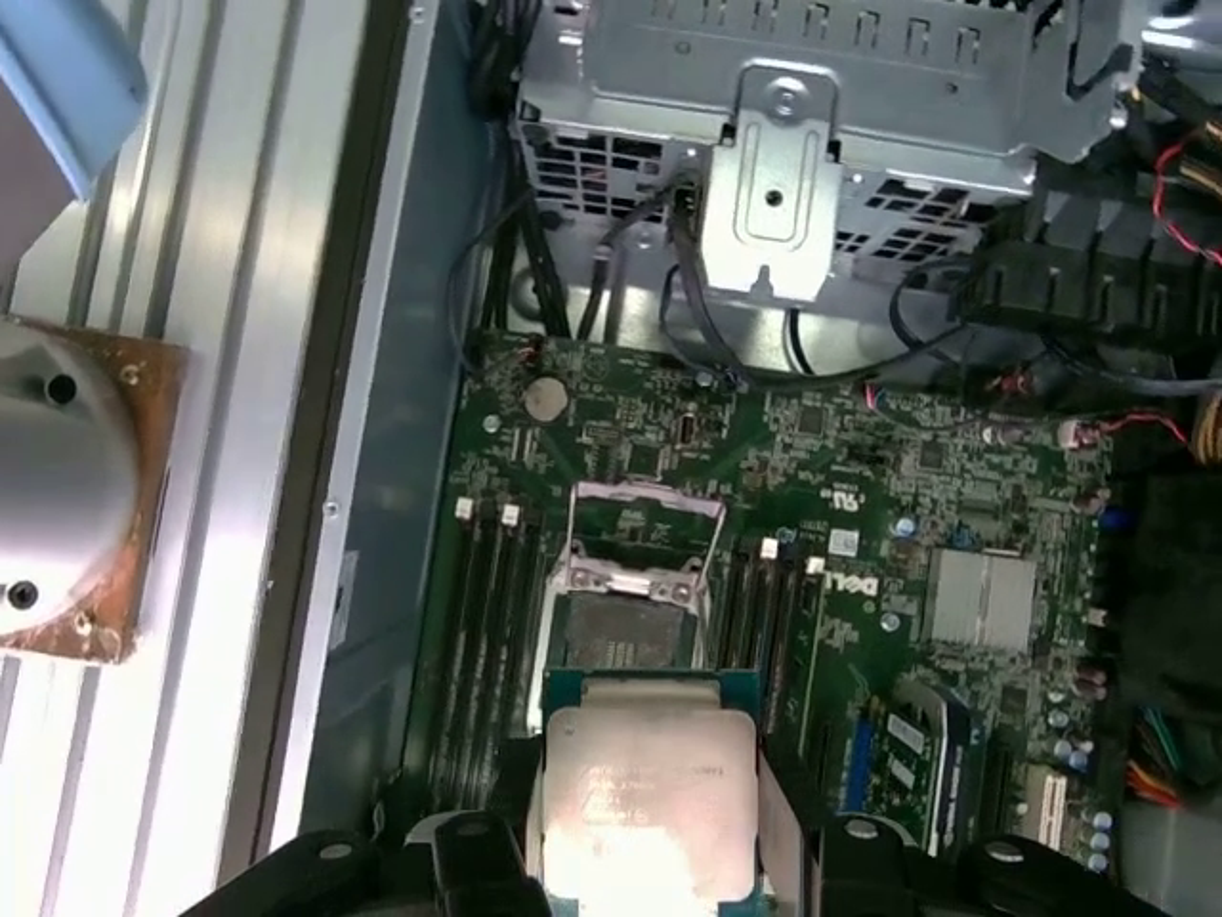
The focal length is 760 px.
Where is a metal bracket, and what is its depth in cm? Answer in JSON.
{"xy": [774, 182], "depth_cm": 27.4}
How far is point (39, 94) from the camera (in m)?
0.198
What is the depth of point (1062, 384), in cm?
35.2
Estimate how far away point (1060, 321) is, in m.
0.284
